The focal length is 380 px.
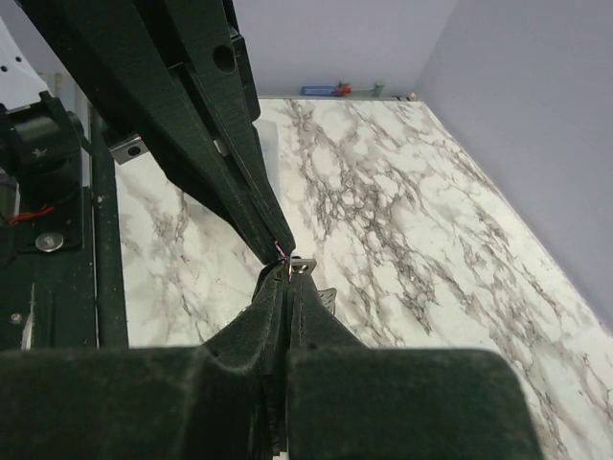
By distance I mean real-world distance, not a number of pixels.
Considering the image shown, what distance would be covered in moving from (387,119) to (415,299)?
45.4 centimetres

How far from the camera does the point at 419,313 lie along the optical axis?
1.762ft

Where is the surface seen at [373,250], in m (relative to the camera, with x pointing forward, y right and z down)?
(0.590, 0.100, 0.028)

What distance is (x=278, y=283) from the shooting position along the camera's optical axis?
128 mm

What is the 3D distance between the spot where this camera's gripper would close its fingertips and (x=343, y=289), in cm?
39.1

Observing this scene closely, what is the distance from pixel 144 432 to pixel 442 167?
32.09 inches

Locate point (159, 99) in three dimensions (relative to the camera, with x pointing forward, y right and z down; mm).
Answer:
(130, -52, -46)

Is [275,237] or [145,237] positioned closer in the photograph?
[275,237]

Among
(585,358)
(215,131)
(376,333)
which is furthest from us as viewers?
(585,358)

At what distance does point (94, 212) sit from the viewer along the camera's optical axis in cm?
51.9

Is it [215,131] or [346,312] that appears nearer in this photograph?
[215,131]

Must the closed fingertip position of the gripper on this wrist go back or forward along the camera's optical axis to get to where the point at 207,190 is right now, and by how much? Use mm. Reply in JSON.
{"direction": "forward", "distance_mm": 25}

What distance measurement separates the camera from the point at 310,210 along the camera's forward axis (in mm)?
609

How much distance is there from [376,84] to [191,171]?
2.870 ft

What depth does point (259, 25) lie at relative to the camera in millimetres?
714

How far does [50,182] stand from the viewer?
18.49 inches

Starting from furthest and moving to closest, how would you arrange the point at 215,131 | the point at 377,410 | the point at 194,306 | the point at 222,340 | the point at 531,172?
the point at 531,172 > the point at 194,306 > the point at 215,131 > the point at 222,340 > the point at 377,410

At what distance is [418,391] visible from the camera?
3.0 centimetres

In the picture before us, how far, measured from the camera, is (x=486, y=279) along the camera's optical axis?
2.004 ft

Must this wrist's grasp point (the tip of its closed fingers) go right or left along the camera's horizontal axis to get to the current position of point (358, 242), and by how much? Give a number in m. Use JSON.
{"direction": "right", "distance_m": 0.083}

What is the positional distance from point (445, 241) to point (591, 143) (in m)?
0.284

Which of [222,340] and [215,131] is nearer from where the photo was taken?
[222,340]

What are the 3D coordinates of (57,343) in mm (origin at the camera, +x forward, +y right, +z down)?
(401, -272, 120)

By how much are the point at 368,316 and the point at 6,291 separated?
0.436 m

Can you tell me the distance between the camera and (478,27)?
0.777 m

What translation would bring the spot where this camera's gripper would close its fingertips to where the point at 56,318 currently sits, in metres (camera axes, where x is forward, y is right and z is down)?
(0.267, -0.278, 0.077)

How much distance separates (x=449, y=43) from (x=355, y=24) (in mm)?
235
